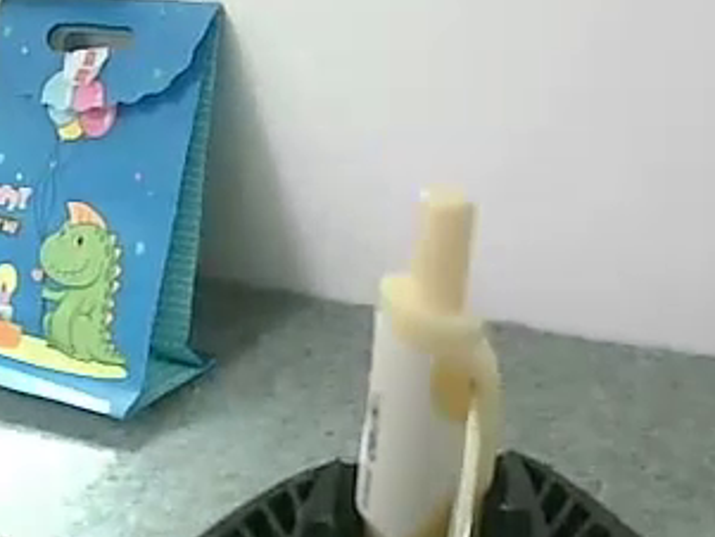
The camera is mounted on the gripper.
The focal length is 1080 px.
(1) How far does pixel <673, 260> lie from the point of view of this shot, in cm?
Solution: I'd say 62.3 cm.
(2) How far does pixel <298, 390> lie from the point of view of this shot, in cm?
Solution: I'd say 67.5 cm.
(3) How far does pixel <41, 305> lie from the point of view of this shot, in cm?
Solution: I'd say 76.0 cm.
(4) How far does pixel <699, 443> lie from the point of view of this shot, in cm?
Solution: I'd say 57.8 cm.
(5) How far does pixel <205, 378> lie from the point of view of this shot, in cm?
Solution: I'd say 71.8 cm.
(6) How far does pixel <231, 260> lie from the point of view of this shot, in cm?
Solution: I'd say 82.0 cm.
